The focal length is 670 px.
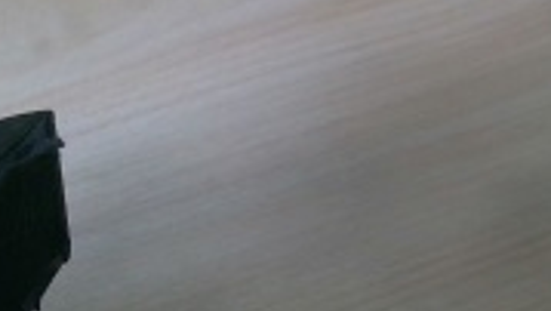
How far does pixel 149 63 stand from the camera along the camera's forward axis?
15.1 cm

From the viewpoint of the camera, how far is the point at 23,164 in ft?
0.276

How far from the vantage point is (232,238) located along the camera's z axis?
136 mm

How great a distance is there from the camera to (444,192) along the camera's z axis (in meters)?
0.143

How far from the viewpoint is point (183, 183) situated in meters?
0.140

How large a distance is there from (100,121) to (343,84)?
5.4cm

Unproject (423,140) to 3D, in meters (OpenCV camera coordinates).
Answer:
(0.033, -0.004, 0.147)

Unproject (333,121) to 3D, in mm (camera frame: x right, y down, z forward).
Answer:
(13, -8, 148)

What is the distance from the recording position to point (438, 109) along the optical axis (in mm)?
151

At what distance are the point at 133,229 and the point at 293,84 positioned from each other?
4.7cm

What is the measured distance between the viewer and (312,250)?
0.136 meters

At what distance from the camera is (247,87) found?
0.149 metres

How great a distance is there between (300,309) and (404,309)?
0.021 m

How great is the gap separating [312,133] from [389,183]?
0.065 feet

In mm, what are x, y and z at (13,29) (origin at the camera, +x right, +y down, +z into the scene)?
(-59, -29, 153)

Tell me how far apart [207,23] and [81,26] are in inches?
1.14

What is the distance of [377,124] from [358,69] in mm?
14

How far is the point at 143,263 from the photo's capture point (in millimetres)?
133
